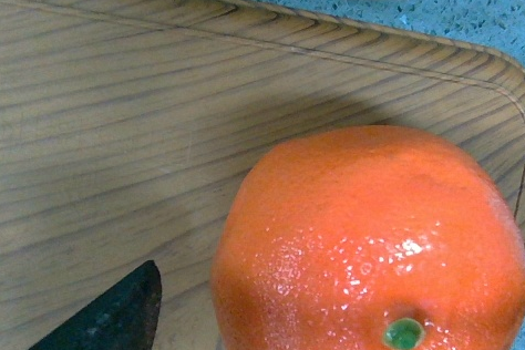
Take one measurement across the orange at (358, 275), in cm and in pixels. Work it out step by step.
Actual size ≈ 6.5 cm
Edge pixels: (229, 214), (509, 346)
Size in pixels = √((509 - 229)² + (346 - 214)²) = 310 px
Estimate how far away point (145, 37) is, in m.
0.123
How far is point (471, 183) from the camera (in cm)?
8.9
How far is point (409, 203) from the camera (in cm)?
8.3
